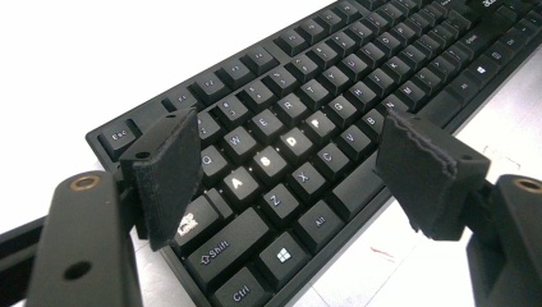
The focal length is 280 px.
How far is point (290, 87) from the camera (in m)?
0.17
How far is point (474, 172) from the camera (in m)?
0.07
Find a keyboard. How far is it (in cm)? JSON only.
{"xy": [292, 100], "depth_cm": 16.2}
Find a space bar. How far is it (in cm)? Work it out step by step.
Pixel: (354, 192)
Opposite edges: (350, 175), (371, 198)
Apparent span = √((371 − 350)² + (198 − 175)²) = 31 px
True span ≈ 1.5 cm
Depth = focal length × true span / apparent span = 280 × 1.5 / 31 = 13.5 cm
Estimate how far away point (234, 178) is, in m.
0.14
